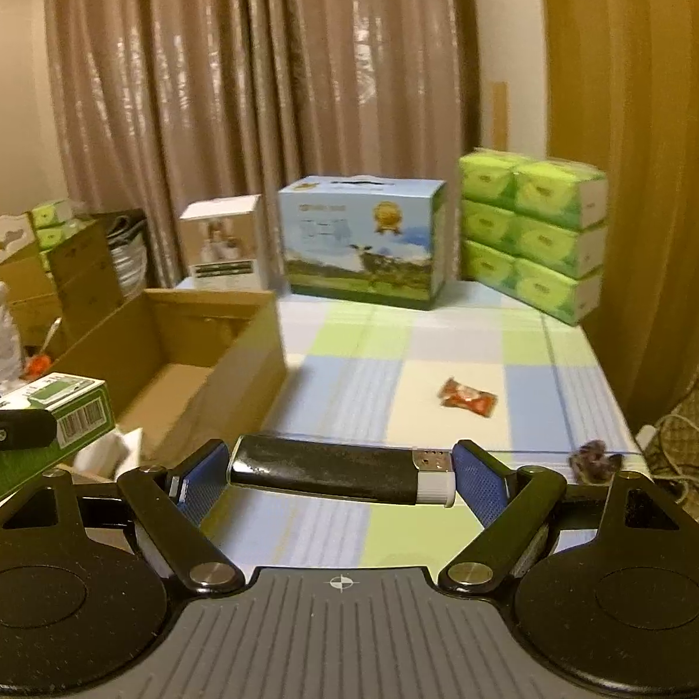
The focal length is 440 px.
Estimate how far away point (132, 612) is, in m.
0.045
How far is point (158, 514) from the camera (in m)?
0.074
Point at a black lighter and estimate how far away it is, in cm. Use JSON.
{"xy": [335, 473], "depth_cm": 13.2}
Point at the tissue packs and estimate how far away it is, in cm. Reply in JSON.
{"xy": [533, 240], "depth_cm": 67.3}
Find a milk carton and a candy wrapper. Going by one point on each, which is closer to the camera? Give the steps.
Milk carton: at (362, 240), depth ≈ 73.0 cm
Candy wrapper: at (466, 398), depth ≈ 52.6 cm
Compare the depths: 52.6 < 73.0
Answer: candy wrapper
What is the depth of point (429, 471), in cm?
13.1
